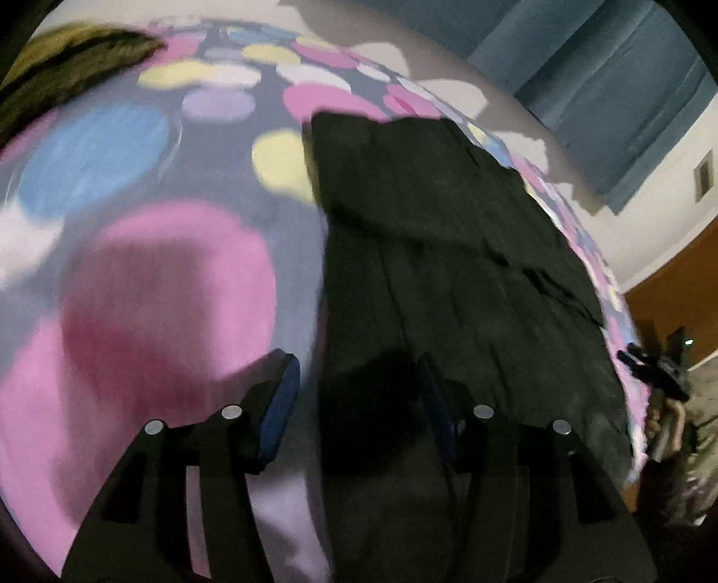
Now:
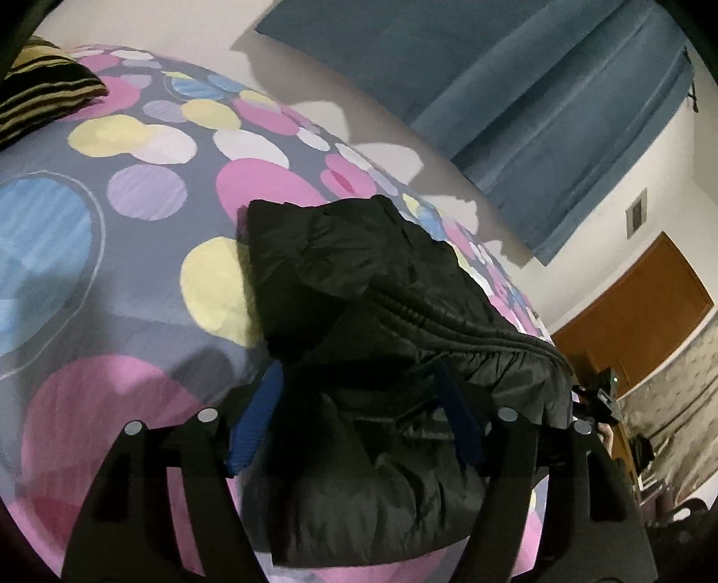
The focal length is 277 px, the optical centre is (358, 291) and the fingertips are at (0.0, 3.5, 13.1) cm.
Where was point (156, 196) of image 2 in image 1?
[228, 107]
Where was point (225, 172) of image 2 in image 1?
[290, 91]
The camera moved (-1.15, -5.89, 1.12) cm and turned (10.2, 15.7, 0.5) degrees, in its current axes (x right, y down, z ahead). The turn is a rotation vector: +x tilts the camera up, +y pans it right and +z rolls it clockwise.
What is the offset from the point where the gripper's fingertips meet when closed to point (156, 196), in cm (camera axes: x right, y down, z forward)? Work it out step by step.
In image 1: (228, 107)
Lens distortion: too large to triangulate
Depth by eye ≈ 16.6 cm
Right of the camera ≈ -16.0 cm
Down from the camera ≈ -7.5 cm
From the fingertips = (right, down, depth) - fingertips = (-16.0, -7.5, 16.6) - (0.0, 3.5, 13.1) = (-16.0, -11.0, 3.5) cm
Between the fingers? no
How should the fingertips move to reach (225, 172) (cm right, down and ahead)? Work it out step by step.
In image 1: (290, 91)
Lens distortion: too large to triangulate
Depth by eye ≈ 24.4 cm
Right of the camera ≈ -13.8 cm
Down from the camera ≈ -12.3 cm
From the fingertips = (right, down, depth) - fingertips = (-13.8, -12.3, 24.4) - (0.0, 3.5, 13.1) = (-13.8, -15.8, 11.3) cm
Between the fingers? no
